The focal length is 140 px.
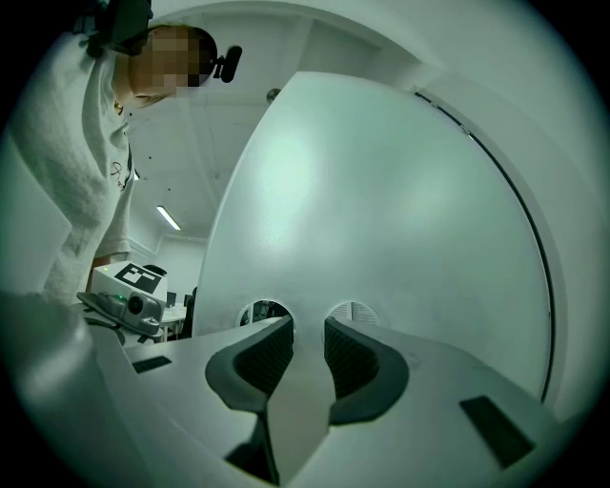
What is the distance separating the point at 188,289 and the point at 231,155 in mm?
4980

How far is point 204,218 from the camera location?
3.887m

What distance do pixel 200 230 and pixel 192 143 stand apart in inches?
142.22

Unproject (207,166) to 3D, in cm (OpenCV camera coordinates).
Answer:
(-183.0, -145.3, 218.8)

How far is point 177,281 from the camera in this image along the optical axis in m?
4.348

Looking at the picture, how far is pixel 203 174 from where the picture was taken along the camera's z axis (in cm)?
234.9

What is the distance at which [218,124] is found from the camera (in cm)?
148.7

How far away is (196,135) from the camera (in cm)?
155.5

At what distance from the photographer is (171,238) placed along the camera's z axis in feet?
15.914

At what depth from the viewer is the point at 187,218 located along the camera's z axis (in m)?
3.736

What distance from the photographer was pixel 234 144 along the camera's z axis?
6.199 ft

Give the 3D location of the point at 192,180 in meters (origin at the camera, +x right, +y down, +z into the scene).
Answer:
(-2.379, -1.336, 2.417)

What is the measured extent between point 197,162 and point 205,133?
2.163 ft

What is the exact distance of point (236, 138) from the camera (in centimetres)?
179.2

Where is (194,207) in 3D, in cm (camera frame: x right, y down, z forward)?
(-300.5, -100.5, 329.2)
